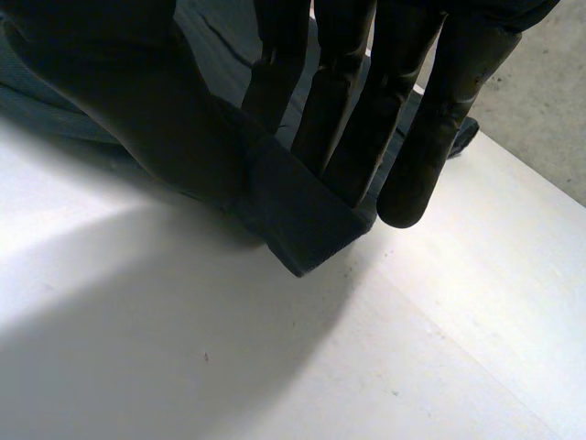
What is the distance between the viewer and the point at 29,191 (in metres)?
0.125

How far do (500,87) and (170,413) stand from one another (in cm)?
66.5

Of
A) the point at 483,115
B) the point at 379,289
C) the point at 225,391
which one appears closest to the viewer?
the point at 225,391

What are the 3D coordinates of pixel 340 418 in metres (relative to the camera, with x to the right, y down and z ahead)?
(0.016, 0.065, 0.116)

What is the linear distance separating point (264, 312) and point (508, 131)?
0.618 meters

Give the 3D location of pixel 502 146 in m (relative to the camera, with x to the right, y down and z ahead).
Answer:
(0.357, -0.119, 0.602)

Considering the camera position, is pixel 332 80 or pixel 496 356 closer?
pixel 332 80

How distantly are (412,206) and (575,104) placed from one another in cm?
59.6

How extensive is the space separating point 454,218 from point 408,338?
0.473ft

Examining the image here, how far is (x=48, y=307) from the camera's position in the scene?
0.101 m

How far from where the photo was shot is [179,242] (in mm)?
137

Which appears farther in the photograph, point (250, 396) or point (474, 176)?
point (474, 176)

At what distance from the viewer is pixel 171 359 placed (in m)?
0.106

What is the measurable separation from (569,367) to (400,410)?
139 mm

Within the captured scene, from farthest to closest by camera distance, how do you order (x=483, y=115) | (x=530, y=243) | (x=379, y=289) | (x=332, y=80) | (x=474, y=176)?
(x=483, y=115) → (x=474, y=176) → (x=530, y=243) → (x=379, y=289) → (x=332, y=80)

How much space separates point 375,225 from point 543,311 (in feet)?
0.424

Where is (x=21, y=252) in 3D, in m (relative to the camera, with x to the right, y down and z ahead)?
(-0.082, 0.011, 0.109)

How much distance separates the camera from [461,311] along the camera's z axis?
189 millimetres

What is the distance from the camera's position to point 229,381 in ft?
0.357

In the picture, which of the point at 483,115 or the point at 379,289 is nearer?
the point at 379,289

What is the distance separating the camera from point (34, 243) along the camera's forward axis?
113 millimetres

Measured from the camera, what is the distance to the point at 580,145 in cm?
54.7

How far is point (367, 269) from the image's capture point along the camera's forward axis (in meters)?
0.177
